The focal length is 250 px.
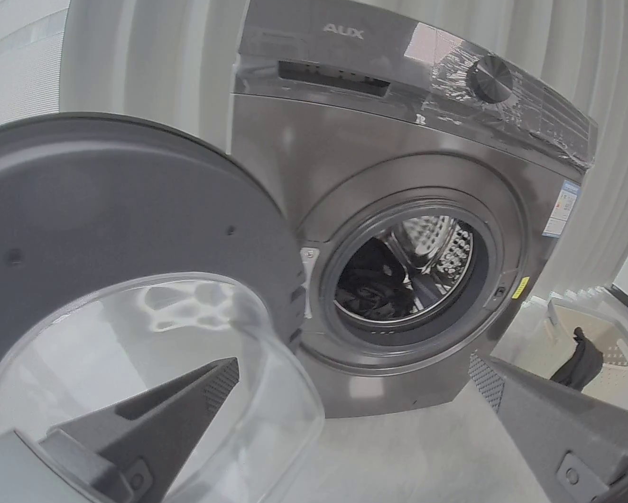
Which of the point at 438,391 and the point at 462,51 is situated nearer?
the point at 462,51

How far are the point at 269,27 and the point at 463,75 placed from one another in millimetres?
220

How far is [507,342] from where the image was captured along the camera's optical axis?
0.86 meters

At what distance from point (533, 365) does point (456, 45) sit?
0.89 meters

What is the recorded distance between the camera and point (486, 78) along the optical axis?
0.20m

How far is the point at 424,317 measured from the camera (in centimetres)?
50.5

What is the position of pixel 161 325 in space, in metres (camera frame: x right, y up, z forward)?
(-0.097, -0.047, 0.143)

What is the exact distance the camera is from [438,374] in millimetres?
519

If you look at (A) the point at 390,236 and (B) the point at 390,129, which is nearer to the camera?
(B) the point at 390,129

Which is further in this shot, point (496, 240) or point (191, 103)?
point (191, 103)

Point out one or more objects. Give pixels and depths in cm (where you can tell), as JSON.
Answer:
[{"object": "door", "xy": [84, 203]}, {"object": "machine", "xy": [426, 184], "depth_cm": 29.3}]

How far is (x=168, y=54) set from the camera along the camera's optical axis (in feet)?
1.56

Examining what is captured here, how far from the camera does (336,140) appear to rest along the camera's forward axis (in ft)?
0.85

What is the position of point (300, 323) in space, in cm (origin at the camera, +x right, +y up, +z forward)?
(-2.0, -10.2, 34.5)

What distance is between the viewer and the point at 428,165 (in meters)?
0.28

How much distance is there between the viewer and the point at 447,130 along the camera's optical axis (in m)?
0.25

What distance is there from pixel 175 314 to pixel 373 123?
0.846 ft

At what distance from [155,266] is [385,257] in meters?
0.63
